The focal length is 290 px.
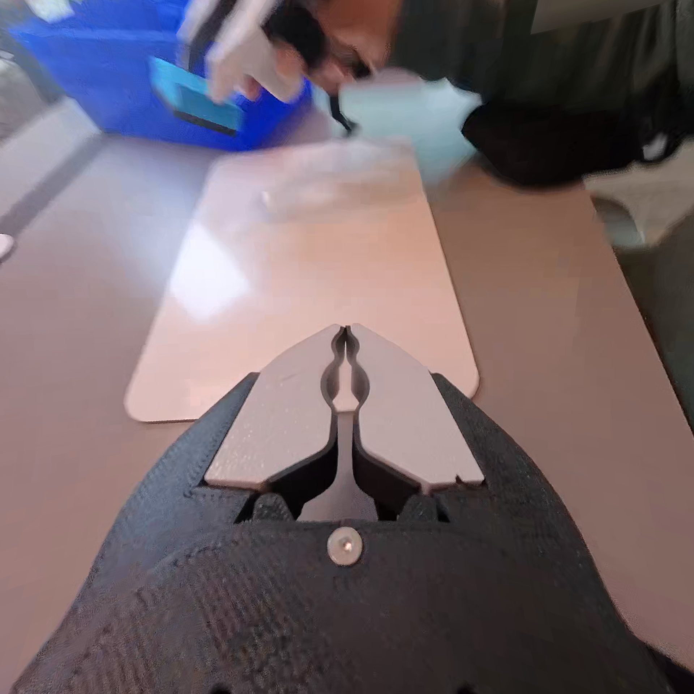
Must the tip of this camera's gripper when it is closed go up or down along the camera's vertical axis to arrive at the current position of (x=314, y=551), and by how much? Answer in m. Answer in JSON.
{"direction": "down", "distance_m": 0.043}

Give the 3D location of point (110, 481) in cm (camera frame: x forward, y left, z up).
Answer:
(17.0, 13.9, -7.9)

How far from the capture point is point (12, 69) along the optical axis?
3.13 metres

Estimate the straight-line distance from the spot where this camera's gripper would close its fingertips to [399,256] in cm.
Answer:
12.8

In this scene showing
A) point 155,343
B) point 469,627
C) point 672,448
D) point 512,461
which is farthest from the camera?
point 155,343

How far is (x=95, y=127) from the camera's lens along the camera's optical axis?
1.429 ft

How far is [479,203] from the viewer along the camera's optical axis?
26.9cm

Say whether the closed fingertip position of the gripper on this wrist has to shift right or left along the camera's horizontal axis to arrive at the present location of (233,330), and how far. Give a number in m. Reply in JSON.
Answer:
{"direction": "left", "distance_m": 0.085}

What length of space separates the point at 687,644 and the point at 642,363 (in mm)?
133

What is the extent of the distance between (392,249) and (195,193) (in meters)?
0.23

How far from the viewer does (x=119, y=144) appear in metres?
0.40

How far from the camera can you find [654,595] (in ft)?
0.41

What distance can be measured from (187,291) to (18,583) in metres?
0.20

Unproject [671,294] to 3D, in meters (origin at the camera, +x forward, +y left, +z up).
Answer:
(0.185, -0.206, 0.033)

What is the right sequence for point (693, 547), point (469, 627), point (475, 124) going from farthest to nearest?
point (475, 124) > point (693, 547) > point (469, 627)

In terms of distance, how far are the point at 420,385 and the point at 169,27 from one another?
0.67 metres

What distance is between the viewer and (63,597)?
0.14 m

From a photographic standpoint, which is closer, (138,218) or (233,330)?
(233,330)

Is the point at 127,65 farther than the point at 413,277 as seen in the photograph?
Yes

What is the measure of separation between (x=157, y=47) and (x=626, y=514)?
1.659ft

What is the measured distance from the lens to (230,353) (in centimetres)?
20.9

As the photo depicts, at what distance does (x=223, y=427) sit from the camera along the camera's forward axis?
0.08m

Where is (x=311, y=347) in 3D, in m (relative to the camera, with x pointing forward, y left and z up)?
(0.108, 0.013, 0.000)

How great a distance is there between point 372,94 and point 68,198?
0.41 m

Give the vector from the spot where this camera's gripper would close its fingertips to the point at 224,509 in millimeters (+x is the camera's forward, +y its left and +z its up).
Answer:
(-86, 24, -42)

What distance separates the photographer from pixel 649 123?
26.1 cm
